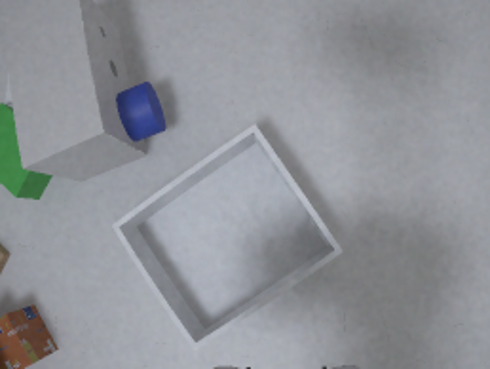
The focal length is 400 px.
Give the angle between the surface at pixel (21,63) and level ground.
Around 0 deg.
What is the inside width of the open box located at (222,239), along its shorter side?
Around 93 mm.
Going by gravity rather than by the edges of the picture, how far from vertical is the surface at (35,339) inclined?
Around 0 deg.
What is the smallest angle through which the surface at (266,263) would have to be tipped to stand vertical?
Around 90 deg.
